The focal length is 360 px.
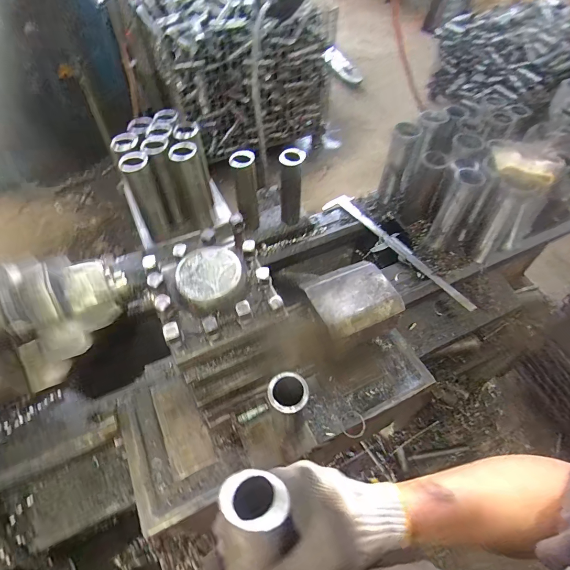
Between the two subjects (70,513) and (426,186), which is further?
(426,186)

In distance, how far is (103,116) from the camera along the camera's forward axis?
1.854m

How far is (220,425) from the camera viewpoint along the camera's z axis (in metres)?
0.530

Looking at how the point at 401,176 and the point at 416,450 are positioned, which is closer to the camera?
the point at 401,176

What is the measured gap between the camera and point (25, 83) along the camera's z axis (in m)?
1.765

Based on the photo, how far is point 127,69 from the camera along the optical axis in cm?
187.1

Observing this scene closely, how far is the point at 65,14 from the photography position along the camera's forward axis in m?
1.538

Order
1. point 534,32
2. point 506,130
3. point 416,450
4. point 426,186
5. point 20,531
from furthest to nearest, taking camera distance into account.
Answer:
point 534,32
point 416,450
point 506,130
point 426,186
point 20,531

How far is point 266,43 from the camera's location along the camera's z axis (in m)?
1.819

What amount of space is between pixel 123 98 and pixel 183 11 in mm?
531

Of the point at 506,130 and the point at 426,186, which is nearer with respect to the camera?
the point at 426,186

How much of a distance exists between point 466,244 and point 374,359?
371mm

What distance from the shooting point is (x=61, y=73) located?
1.706 meters

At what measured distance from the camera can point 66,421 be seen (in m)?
0.563

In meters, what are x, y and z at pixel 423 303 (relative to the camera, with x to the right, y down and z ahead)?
(0.296, 0.039, 0.763)

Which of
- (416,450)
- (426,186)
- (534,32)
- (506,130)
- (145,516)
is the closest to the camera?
(145,516)

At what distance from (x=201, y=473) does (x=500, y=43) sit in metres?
2.506

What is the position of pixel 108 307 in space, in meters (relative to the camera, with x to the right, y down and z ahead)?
(-0.253, 0.032, 0.511)

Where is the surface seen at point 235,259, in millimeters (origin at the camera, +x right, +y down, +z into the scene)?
(-63, -33, 454)

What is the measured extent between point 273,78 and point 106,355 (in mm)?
1710

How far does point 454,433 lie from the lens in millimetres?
1363

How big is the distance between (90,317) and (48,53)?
1.804m

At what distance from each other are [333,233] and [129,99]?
5.773 feet
